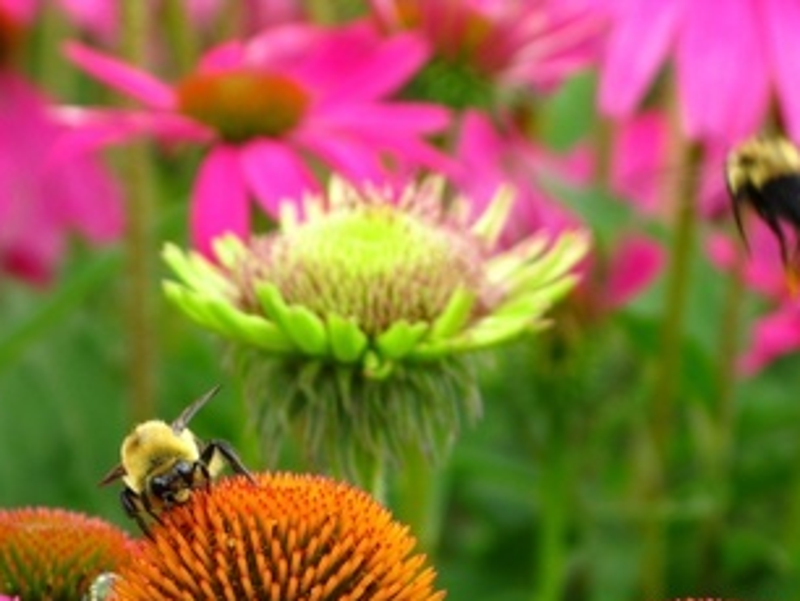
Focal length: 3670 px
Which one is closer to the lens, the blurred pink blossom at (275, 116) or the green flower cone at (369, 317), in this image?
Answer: green flower cone
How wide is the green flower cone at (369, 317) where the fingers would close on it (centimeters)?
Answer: 5.1
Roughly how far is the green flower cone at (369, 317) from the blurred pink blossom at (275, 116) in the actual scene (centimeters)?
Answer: 14.5
